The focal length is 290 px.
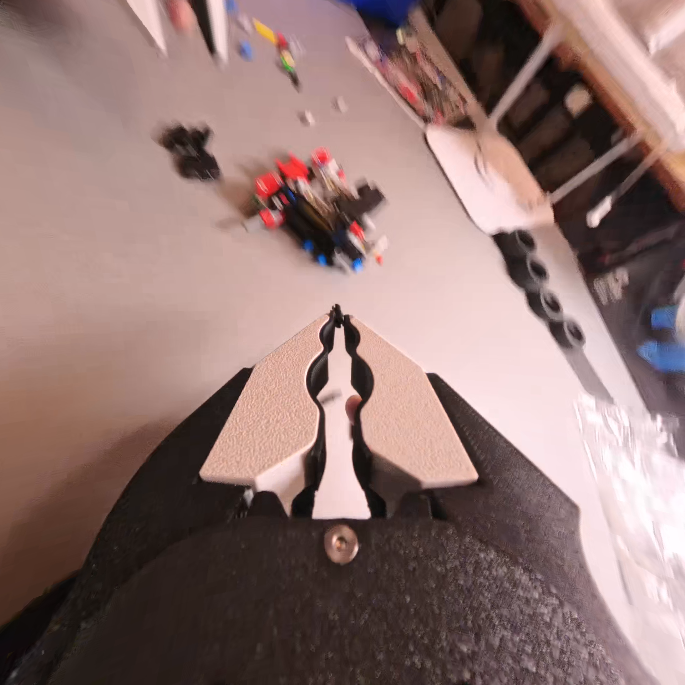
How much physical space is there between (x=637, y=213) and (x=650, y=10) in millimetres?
1226

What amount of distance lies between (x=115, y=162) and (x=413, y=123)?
13.95 inches

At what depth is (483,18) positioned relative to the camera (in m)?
1.612

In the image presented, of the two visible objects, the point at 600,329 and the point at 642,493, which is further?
the point at 600,329

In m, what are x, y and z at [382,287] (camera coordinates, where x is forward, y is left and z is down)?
(0.259, -0.036, -0.050)

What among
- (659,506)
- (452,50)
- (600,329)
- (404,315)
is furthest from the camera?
(452,50)

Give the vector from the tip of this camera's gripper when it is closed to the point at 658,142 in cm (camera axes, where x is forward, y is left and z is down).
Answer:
(12.0, -29.9, -17.5)

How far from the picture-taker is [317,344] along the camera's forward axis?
0.108 meters

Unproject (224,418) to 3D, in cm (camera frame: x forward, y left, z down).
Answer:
(7.8, 3.2, 2.1)

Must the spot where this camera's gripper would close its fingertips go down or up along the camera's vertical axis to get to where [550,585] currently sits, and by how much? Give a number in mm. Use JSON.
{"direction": "down", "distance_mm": 55}

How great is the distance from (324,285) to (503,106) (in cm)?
39.8

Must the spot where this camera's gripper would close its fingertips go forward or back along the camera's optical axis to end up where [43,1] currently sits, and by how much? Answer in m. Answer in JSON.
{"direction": "forward", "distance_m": 0.060}

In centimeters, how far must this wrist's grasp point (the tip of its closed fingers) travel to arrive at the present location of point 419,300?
14.2

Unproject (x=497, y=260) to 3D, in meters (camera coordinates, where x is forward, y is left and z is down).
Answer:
(0.354, -0.191, -0.101)

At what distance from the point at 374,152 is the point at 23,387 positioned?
0.354m

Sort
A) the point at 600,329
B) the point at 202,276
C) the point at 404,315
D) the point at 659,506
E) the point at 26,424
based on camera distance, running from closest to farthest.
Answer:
the point at 26,424 → the point at 202,276 → the point at 404,315 → the point at 659,506 → the point at 600,329

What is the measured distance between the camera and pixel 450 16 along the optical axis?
217.1 centimetres

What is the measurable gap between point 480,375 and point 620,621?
0.230m

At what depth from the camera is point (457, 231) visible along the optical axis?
33.9cm

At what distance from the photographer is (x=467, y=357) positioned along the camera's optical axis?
0.895 feet

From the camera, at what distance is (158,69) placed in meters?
0.236

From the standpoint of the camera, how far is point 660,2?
244 millimetres

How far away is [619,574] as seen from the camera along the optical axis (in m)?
0.260

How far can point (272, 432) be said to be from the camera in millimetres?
74

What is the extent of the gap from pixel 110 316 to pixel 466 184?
41.5cm

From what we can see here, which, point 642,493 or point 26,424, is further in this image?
point 642,493

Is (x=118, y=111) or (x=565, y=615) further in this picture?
(x=118, y=111)
